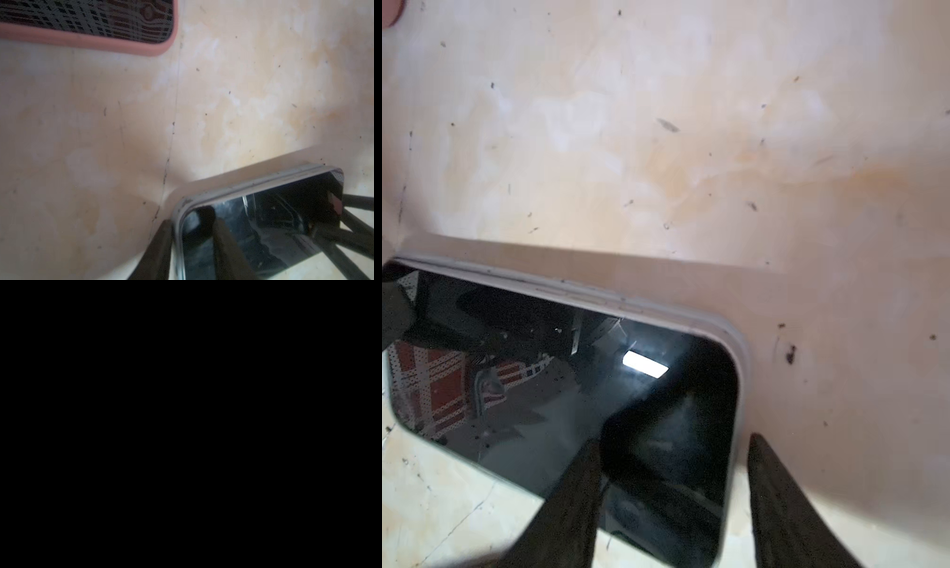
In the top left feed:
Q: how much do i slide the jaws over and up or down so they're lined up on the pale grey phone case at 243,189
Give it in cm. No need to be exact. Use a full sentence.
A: Along its own axes, the gripper should go toward the pale grey phone case at 243,189 by 4 cm right and 1 cm up.
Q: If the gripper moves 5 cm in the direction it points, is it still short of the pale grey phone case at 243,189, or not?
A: no
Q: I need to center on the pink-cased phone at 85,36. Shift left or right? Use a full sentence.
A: With the gripper as reference, the pink-cased phone at 85,36 sits to the left.
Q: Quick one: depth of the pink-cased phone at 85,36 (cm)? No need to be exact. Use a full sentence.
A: The z-distance from the camera to the pink-cased phone at 85,36 is 7 cm.
